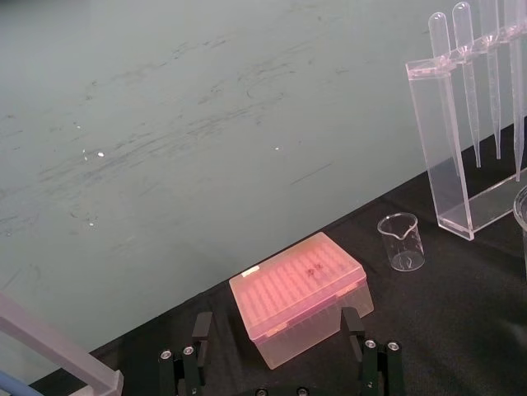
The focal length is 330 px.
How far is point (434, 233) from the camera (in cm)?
35.9
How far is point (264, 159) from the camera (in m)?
0.661
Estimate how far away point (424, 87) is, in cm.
30.1
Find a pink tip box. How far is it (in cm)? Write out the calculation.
Position in the image: (298, 290)
Opposite edges: (245, 327), (362, 265)
Size in the image = sqrt((362 - 245)^2 + (327 - 265)^2) = 132 px
Real size: about 11.6 cm
Depth = focal length * real size / size in the image = 330 * 11.6 / 132 = 29.0 cm
